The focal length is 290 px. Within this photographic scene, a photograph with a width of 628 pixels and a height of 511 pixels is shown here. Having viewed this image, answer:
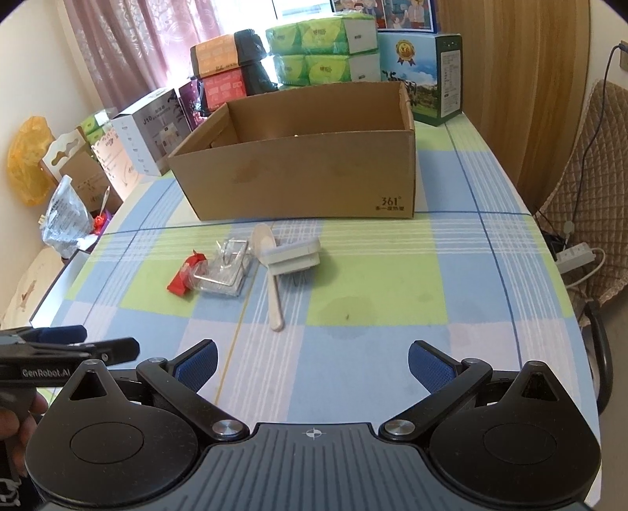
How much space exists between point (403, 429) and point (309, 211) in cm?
36.4

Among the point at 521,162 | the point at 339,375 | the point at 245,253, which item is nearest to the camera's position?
the point at 339,375

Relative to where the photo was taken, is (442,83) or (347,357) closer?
(347,357)

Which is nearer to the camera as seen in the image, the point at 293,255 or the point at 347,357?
the point at 347,357

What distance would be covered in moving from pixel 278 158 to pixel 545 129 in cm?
84.1

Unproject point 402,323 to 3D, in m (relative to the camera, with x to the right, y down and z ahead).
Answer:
(0.089, 0.052, 0.285)

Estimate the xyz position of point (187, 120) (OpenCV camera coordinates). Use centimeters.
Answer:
(-32.8, -39.0, 63.4)

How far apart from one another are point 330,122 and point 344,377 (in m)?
0.437

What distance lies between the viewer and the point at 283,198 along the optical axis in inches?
15.35

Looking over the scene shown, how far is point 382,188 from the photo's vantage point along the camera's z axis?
1.133 ft

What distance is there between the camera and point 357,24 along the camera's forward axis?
398mm

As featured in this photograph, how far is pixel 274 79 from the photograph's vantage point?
620 millimetres

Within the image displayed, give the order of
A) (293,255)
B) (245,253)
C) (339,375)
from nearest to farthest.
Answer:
(339,375)
(293,255)
(245,253)

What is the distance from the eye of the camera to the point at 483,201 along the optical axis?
14.71 inches

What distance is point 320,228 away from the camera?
1.305 ft

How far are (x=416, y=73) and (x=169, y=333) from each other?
2.067 ft

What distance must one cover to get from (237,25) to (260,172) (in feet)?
4.628

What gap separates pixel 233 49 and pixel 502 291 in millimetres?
673

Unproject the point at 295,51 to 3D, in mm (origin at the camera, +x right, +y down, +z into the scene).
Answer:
(-43, -486, 515)

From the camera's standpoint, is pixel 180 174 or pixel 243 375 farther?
pixel 180 174

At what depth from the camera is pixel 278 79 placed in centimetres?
62.3

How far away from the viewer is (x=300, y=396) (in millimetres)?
254

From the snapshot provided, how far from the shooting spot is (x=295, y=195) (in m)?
0.381
